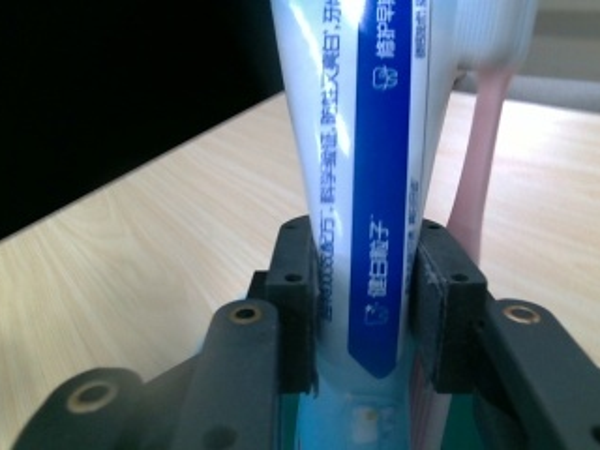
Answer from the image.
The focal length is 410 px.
camera-to-spot at pixel (x=362, y=34) distance:
7.0 cm
more remote of the spot at pixel (x=366, y=419) and the spot at pixel (x=563, y=304):
The spot at pixel (x=563, y=304)
more distant of the spot at pixel (x=199, y=252) / the spot at pixel (x=310, y=383):
The spot at pixel (x=199, y=252)
nearer the camera, the spot at pixel (x=599, y=312) or the spot at pixel (x=550, y=89):
The spot at pixel (x=599, y=312)
estimated 3D distance, the spot at pixel (x=599, y=312) to the spot at pixel (x=550, y=89):
131.0 cm
